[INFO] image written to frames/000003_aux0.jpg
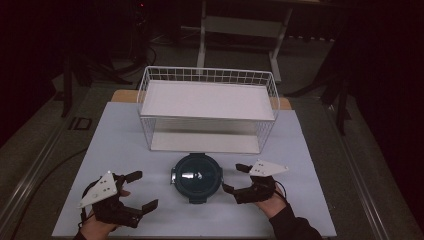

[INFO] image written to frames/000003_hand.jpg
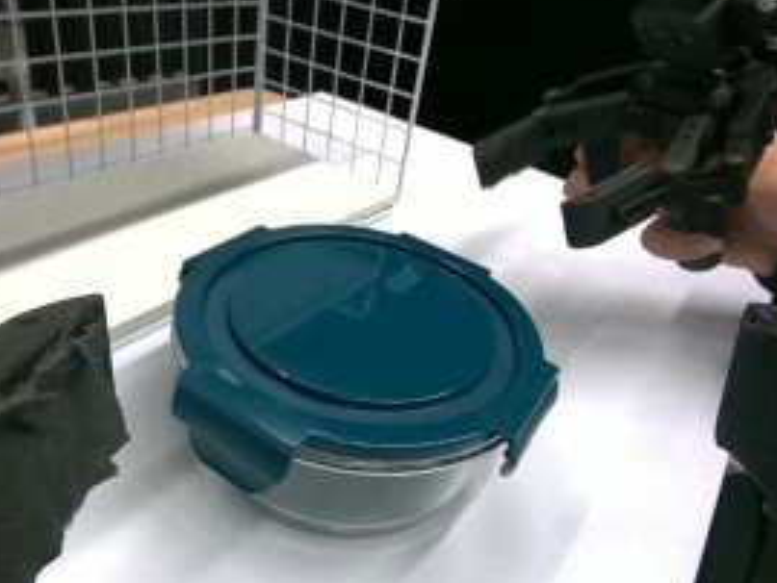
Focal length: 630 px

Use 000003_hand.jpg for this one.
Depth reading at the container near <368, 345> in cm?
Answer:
23.8
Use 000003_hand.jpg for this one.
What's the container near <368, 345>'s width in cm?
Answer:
14.2
